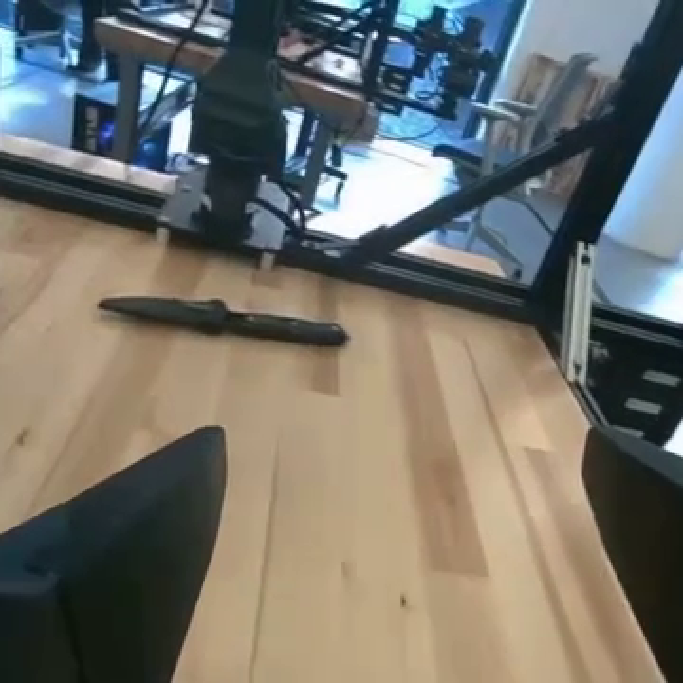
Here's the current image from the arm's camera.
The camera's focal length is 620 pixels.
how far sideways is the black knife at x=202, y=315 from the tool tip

5.5 inches to the left

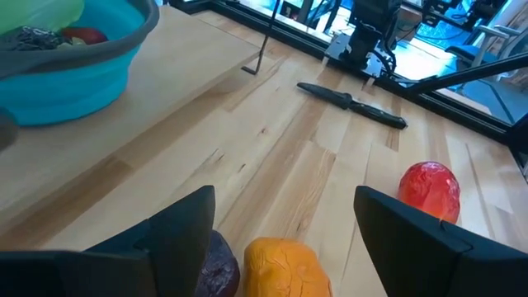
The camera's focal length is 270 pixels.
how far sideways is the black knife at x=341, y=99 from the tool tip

4.8 inches to the right

